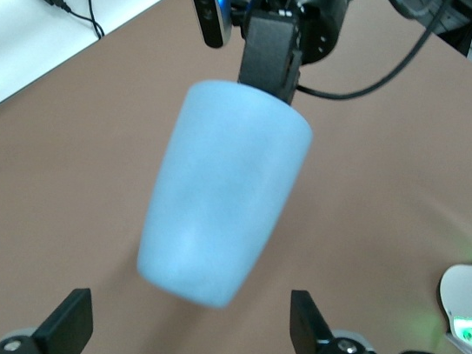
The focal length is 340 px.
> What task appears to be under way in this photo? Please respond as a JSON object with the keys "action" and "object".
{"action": "holding or moving with a robotic arm", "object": "light blue cup"}
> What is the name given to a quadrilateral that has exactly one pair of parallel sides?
A trapezoid (trapezium in British usage)
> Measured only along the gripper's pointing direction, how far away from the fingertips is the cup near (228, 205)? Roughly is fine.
Along the gripper's pointing direction, the cup near (228, 205) lies ahead of the fingertips by 3 centimeters.
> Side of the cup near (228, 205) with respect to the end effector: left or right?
To center on the cup near (228, 205), the arm must translate right.
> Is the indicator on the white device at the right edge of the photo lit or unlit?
Lit
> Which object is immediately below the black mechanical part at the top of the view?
A light blue cup
